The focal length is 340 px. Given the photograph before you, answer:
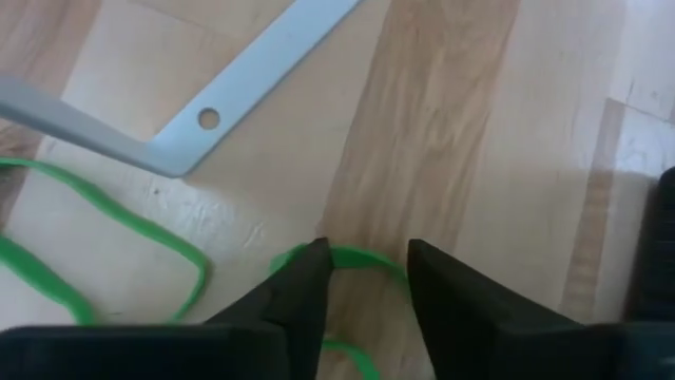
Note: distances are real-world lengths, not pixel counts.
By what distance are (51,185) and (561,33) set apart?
0.575 ft

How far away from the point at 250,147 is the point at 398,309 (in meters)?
0.070

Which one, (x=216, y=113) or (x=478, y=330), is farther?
(x=216, y=113)

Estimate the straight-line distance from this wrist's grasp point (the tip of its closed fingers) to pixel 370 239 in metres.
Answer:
0.004

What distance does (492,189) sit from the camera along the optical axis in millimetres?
116

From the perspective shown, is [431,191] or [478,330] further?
[431,191]

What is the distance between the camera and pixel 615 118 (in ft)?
0.407

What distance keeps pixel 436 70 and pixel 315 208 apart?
62 millimetres

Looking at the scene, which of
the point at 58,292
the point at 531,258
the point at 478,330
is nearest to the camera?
the point at 478,330

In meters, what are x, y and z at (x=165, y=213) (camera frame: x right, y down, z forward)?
(-0.052, 0.006, 0.102)

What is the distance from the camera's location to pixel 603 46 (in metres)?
0.125

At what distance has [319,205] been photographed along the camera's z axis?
10.8 cm

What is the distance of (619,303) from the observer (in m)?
0.120

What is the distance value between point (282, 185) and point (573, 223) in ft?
0.336

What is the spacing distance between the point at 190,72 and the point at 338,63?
4.6cm

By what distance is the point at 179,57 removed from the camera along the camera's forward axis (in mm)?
104

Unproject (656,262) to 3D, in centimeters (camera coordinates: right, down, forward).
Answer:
(10.8, 2.4, 11.5)

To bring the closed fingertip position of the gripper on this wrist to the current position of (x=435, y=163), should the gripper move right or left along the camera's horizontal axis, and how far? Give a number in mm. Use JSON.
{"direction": "right", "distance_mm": 22}

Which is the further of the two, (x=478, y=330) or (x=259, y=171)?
(x=259, y=171)

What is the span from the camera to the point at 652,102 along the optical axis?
0.126m

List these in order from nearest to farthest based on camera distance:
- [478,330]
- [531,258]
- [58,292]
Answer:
1. [478,330]
2. [58,292]
3. [531,258]

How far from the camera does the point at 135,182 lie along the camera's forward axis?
0.331ft

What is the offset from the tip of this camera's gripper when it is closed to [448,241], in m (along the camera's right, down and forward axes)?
(0.026, -0.003, 0.004)

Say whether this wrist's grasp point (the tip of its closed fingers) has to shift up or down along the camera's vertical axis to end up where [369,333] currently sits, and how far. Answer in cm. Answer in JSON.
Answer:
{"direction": "down", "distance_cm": 2.5}

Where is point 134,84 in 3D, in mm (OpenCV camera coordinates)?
(-62, -33, 102)

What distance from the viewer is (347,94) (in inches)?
4.37
